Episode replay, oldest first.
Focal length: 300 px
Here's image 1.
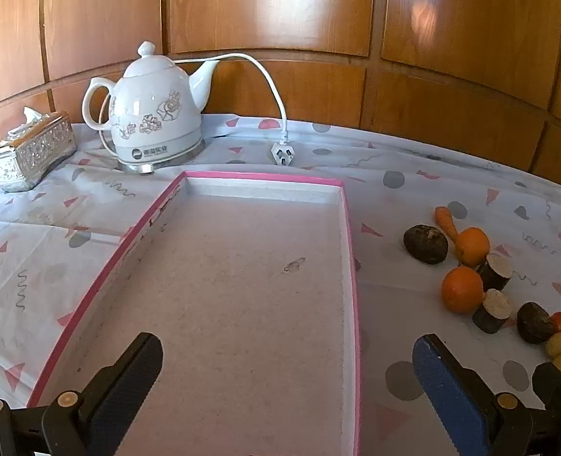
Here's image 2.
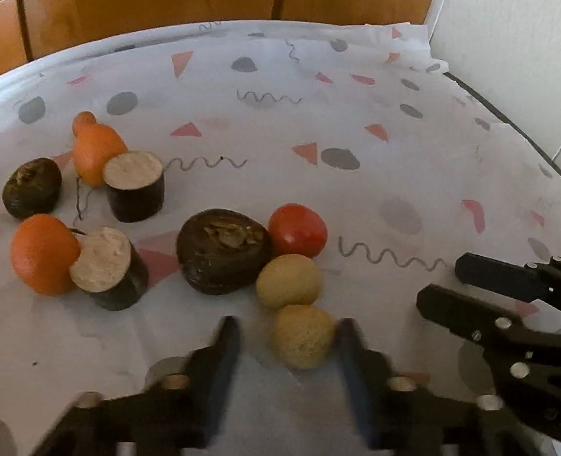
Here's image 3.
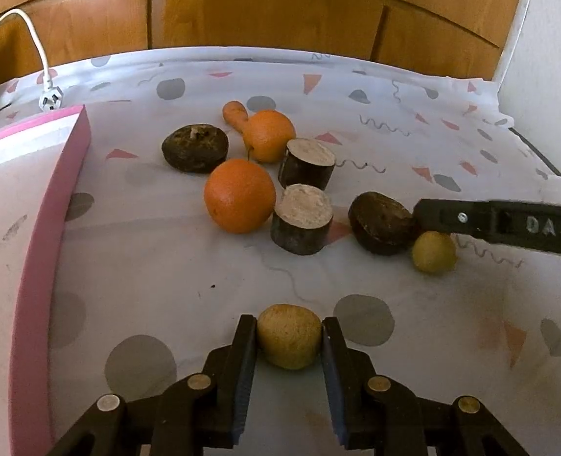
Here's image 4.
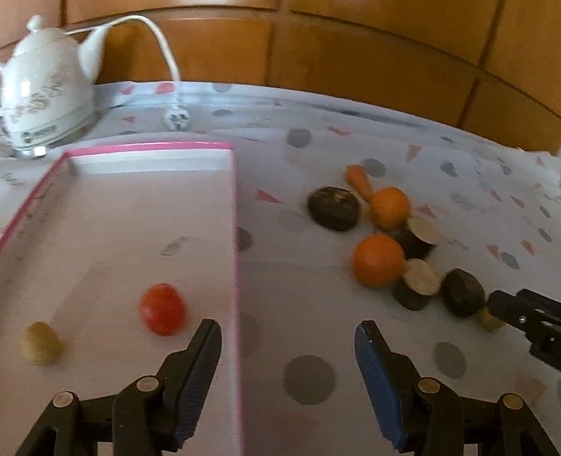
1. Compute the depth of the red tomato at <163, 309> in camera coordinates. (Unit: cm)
around 14.8 cm
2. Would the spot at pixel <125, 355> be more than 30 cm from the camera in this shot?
no
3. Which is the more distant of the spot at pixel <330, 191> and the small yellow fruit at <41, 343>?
the spot at pixel <330, 191>
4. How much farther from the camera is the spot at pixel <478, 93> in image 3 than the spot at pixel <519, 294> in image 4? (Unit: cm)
30.6 cm
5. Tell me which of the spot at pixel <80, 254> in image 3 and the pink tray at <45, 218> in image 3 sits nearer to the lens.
the pink tray at <45, 218> in image 3
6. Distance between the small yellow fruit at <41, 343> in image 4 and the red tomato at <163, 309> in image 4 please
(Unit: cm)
around 7.9 cm
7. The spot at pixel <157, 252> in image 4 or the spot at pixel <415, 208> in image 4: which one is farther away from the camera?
the spot at pixel <415, 208> in image 4
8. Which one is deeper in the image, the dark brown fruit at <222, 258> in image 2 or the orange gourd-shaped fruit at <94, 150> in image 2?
the orange gourd-shaped fruit
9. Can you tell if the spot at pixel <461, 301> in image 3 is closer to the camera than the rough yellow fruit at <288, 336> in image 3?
no
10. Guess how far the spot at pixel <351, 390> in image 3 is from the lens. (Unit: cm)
around 7.1 cm
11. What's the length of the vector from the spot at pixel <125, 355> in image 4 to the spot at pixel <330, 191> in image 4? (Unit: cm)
around 20.6 cm
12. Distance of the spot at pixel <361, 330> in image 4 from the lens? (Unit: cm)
around 10.7 cm
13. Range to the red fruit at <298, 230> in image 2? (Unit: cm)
around 14.1 cm
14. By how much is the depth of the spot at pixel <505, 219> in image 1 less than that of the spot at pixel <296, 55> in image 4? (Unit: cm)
8.4 cm
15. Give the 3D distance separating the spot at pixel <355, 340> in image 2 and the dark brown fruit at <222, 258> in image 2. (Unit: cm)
around 6.4 cm
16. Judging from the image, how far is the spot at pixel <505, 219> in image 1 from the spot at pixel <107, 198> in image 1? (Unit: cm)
around 55.9 cm
